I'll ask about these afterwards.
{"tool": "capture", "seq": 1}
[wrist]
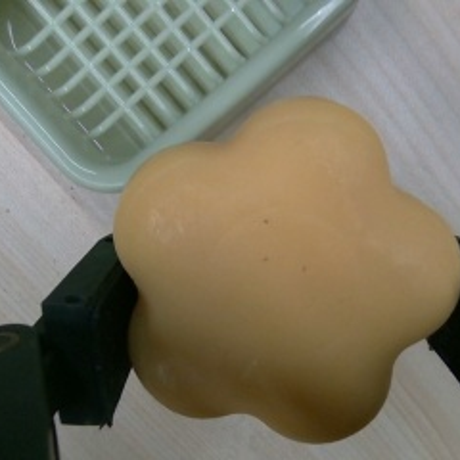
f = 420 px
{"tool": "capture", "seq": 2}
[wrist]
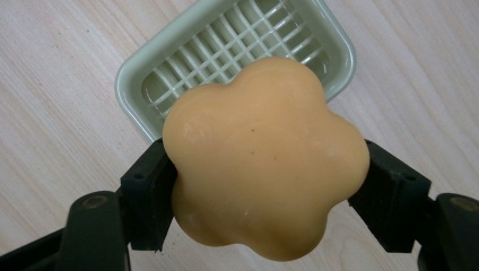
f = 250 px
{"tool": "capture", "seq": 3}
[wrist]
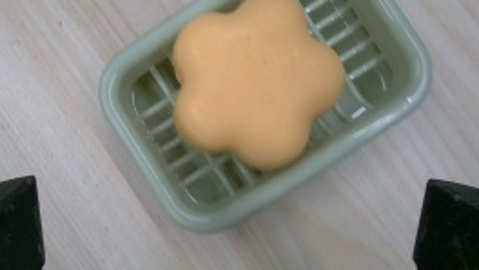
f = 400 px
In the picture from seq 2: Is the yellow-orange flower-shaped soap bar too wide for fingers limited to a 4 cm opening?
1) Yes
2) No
1) Yes
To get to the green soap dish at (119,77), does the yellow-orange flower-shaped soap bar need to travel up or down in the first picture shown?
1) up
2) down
1) up
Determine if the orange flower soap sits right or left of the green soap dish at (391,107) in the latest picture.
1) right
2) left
2) left
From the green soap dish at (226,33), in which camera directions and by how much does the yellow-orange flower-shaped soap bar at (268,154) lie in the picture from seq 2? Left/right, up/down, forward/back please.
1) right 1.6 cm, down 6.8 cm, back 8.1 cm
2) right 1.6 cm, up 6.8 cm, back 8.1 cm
1) right 1.6 cm, down 6.8 cm, back 8.1 cm
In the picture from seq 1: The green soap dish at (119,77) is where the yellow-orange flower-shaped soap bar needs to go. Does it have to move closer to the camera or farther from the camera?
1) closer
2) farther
2) farther
